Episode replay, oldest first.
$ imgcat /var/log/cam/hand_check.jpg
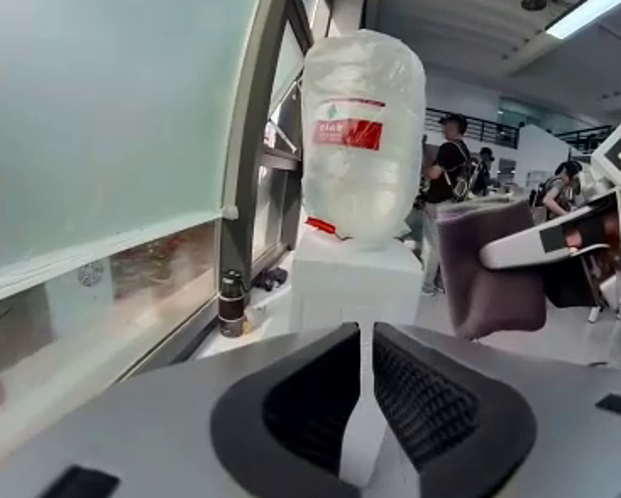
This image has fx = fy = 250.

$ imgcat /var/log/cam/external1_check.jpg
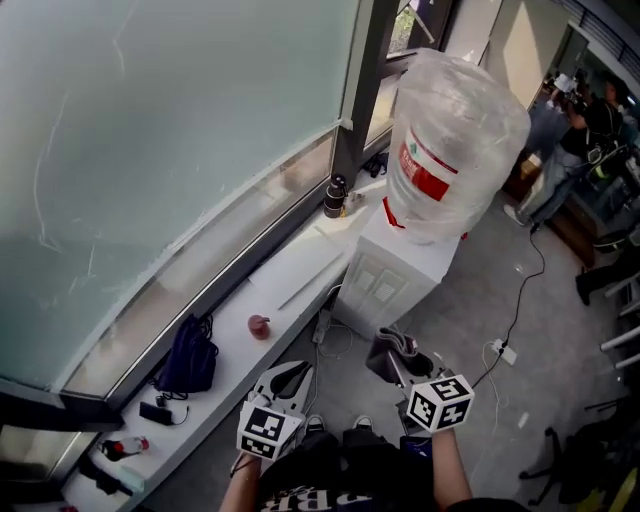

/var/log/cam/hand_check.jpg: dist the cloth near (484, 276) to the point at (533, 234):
2.1 inches
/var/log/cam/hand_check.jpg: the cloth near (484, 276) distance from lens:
7.4 inches
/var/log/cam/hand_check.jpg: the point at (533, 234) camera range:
6.1 inches
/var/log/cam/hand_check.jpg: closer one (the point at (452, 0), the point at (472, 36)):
the point at (452, 0)
